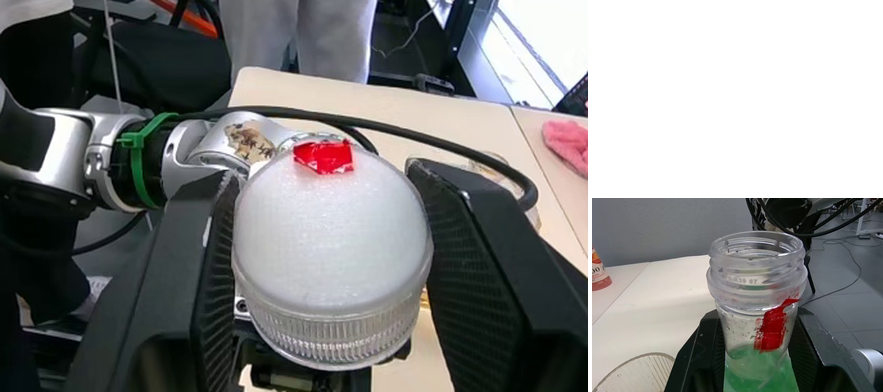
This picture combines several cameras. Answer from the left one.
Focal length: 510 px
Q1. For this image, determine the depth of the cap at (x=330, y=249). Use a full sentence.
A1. The depth of the cap at (x=330, y=249) is 8.2 cm.

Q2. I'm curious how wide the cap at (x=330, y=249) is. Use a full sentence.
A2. The cap at (x=330, y=249) measures 3.3 cm across.

